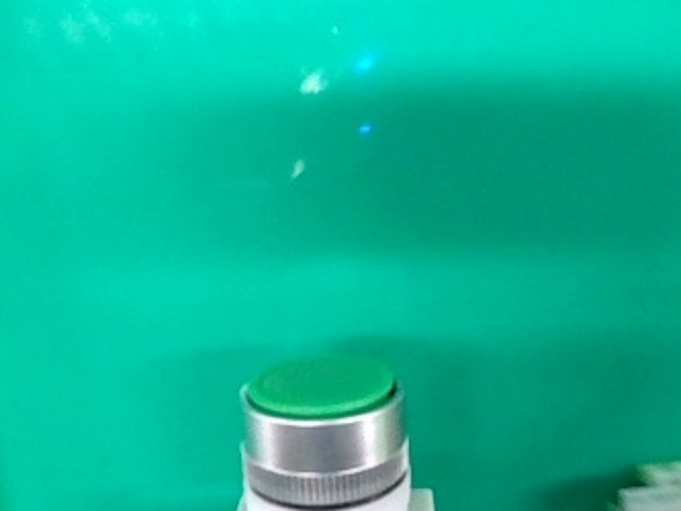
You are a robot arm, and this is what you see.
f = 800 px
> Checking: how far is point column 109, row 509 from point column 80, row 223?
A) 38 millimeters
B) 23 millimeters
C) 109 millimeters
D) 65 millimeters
D
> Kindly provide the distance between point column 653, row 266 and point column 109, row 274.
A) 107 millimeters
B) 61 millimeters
A
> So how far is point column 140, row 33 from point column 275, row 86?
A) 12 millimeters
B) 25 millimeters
B
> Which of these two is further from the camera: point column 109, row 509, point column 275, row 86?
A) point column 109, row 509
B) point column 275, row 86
A
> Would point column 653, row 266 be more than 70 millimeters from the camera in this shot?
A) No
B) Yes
B
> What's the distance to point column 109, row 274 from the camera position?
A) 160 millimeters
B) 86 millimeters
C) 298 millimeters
A
